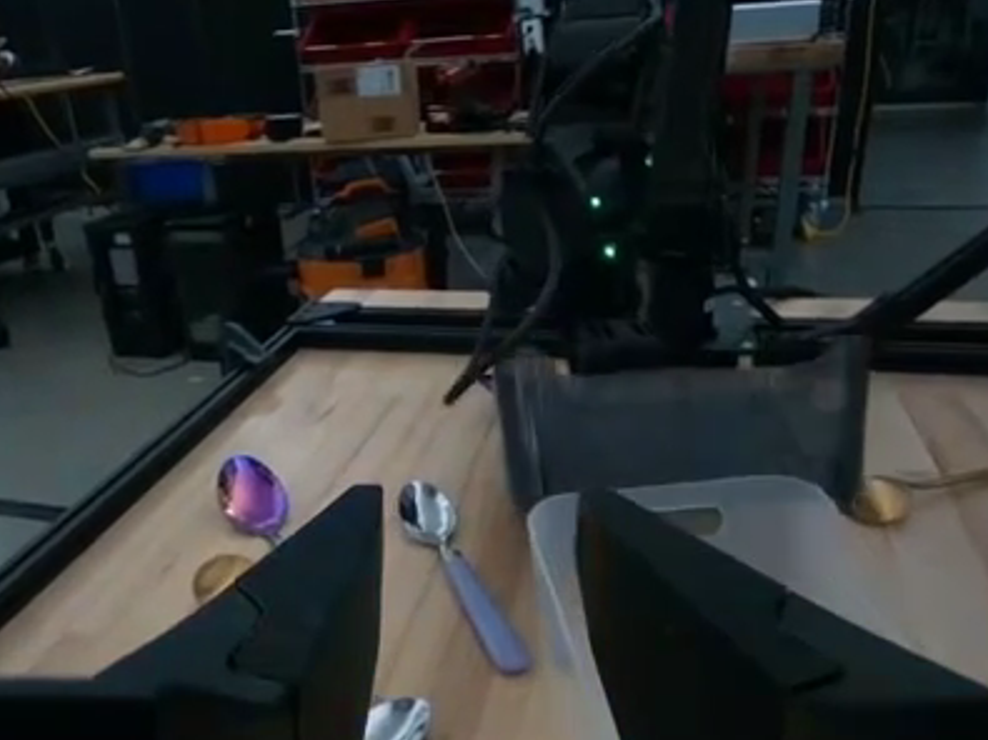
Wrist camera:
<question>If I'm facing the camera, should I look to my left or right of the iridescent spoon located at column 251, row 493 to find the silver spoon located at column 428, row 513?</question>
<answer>left</answer>
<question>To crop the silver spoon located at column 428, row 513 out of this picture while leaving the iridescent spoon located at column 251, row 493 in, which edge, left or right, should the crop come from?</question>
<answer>right</answer>
